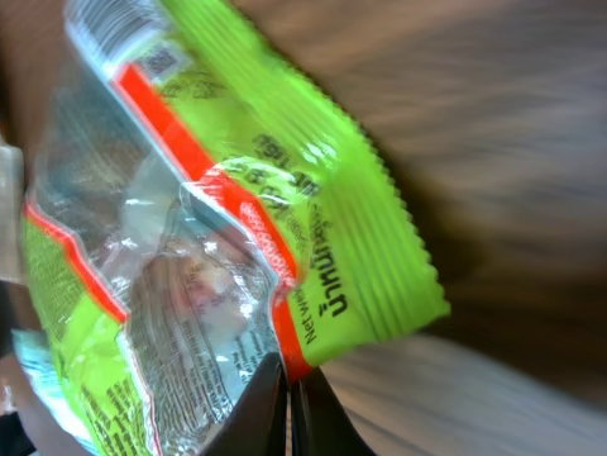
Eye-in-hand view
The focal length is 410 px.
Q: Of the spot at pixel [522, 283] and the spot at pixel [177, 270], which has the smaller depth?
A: spot at pixel [522, 283]
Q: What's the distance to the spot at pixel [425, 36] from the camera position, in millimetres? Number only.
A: 77
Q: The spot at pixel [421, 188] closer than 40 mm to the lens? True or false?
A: false
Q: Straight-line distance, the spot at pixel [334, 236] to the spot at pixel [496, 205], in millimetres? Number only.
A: 30
